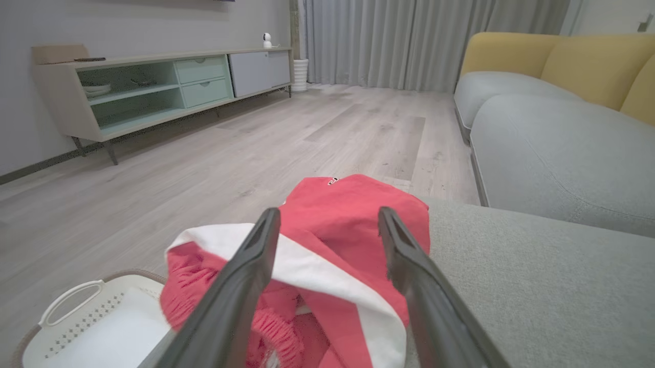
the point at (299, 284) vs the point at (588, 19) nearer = the point at (299, 284)
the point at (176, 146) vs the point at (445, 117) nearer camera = the point at (176, 146)
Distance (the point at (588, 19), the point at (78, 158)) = 4.04 m
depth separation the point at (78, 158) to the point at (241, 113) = 0.81 m
